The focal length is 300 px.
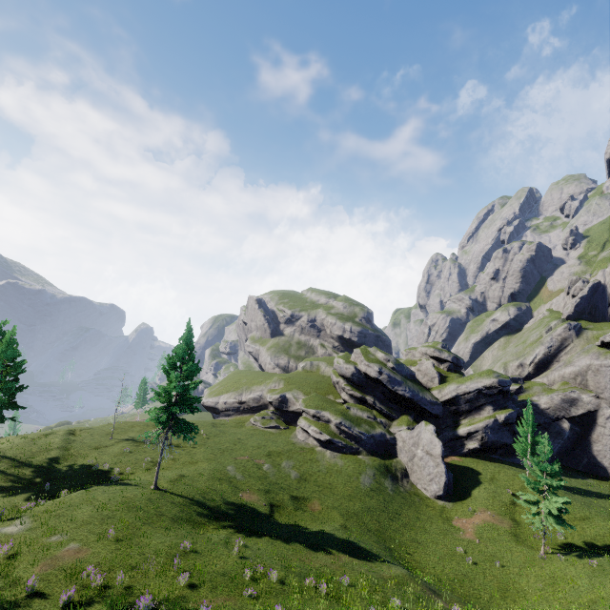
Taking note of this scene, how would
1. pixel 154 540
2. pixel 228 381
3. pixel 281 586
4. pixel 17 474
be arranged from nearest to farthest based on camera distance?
pixel 281 586, pixel 154 540, pixel 17 474, pixel 228 381

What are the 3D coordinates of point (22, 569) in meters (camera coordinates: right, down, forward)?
(-15.03, 14.06, 16.22)

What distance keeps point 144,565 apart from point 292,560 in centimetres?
998

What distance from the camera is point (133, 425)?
45.4 metres

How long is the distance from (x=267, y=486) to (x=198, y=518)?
32.5 feet

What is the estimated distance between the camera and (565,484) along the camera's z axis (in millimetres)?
41062

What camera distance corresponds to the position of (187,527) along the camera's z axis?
23406mm

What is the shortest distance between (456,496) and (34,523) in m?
43.5

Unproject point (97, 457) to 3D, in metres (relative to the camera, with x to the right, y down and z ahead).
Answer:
(-23.36, 17.24, 34.38)

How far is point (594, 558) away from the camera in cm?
2664

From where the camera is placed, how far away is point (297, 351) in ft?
253

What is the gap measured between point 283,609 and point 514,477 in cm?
3889

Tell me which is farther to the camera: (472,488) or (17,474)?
(472,488)

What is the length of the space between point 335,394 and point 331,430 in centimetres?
1068

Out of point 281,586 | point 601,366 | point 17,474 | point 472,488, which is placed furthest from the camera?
point 601,366

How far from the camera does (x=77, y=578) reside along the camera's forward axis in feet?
52.0

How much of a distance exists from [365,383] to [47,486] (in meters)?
41.6

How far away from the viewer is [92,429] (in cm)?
4250

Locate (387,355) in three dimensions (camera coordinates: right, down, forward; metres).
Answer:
(14.34, 8.87, 53.03)

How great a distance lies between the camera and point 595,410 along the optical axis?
156 feet

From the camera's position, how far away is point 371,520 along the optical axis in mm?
32844

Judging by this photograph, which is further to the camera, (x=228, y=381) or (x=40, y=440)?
(x=228, y=381)

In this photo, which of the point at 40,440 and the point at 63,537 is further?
the point at 40,440
